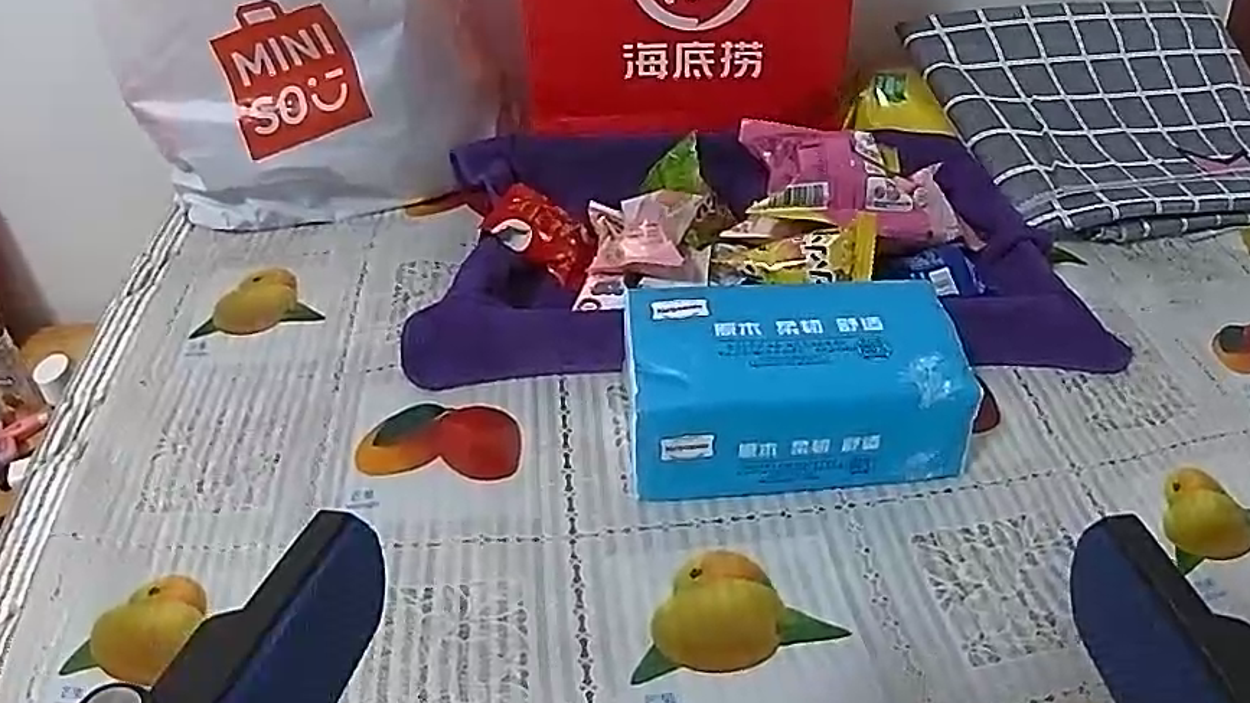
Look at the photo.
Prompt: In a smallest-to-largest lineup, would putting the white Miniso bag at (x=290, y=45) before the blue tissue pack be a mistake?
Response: yes

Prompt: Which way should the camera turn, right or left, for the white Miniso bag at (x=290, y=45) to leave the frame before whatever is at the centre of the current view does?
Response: right

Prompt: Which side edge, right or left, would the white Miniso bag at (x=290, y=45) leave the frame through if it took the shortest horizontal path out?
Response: left

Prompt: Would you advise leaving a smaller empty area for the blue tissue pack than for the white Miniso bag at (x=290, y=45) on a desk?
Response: yes

